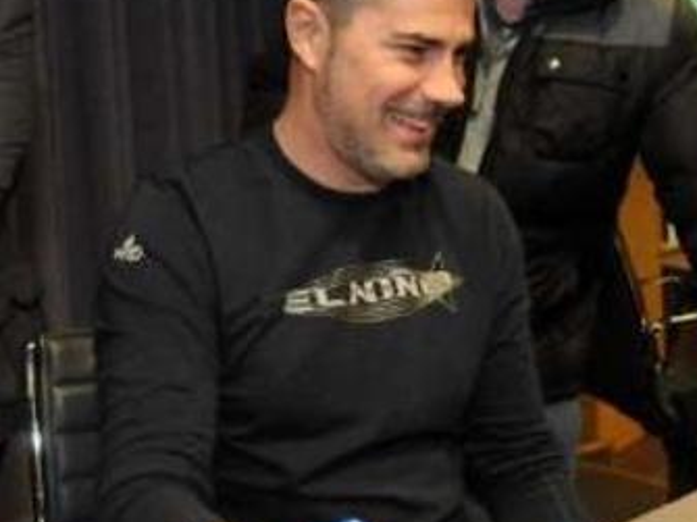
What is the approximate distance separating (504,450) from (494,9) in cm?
75

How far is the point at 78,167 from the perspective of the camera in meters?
3.32

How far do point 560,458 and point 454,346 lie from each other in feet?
0.82

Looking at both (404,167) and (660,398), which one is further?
(660,398)

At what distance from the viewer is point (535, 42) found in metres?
2.25

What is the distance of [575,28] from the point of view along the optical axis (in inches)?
88.4

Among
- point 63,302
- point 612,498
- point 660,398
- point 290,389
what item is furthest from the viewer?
point 612,498

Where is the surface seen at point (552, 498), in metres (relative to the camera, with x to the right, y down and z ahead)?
(0.24, 0.28, 1.80)

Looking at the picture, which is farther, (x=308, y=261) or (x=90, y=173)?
(x=90, y=173)

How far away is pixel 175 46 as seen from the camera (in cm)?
353

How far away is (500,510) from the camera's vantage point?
5.98 ft

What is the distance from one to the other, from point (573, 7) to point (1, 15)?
2.72 feet

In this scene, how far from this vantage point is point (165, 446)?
4.85 feet

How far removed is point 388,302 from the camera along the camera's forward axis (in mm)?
1673

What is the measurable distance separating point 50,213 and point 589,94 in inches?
54.9

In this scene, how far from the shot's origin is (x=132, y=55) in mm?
3455

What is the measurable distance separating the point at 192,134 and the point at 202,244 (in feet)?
6.57

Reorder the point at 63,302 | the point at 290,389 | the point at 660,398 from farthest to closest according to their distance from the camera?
the point at 63,302 → the point at 660,398 → the point at 290,389

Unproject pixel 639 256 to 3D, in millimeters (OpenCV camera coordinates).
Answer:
(1014, -15, 5302)

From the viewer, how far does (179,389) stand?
1.53 m

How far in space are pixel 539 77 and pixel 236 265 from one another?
78 centimetres

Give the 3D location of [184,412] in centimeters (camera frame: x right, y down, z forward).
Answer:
(-16, 15, 152)

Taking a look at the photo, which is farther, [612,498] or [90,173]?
[612,498]
